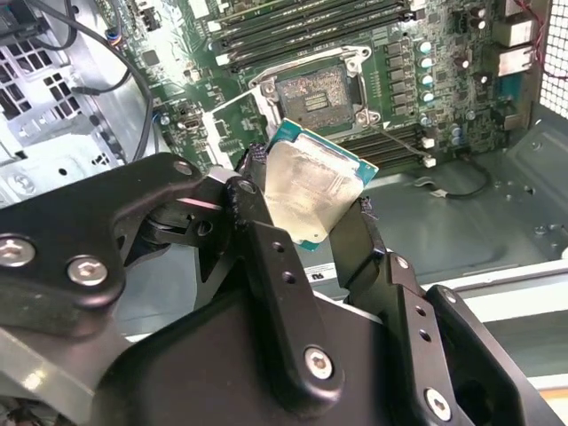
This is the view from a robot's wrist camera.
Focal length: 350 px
Q1. distance the spot at pixel (250, 366) and the spot at pixel (229, 141)
I need it in millimetres. Digits only.
A1. 284

Q2. Estimate the true distance between the spot at pixel (253, 161) and the spot at pixel (209, 346). I need it in millimetres. Digits only.
A2. 84

Q3. please estimate depth for the spot at pixel (229, 141)
I need it in millimetres. Digits only.
A3. 327

